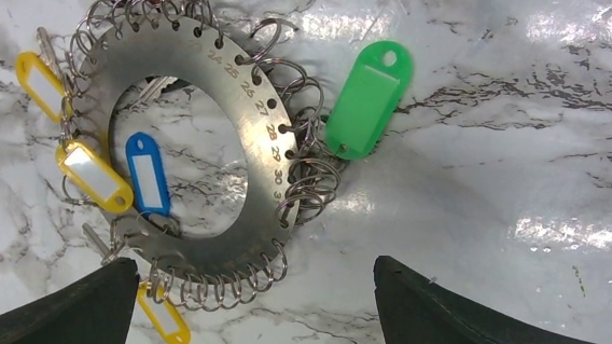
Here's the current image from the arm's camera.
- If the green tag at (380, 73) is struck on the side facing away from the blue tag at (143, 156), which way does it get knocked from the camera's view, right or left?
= left
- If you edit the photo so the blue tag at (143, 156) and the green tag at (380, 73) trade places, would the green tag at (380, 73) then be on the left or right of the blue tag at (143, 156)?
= left
